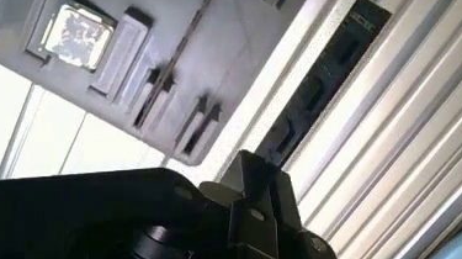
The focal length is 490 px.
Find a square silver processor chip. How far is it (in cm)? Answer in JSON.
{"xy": [78, 33], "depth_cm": 29.2}
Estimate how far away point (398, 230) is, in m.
0.382
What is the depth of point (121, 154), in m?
0.351
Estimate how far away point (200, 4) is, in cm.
29.2
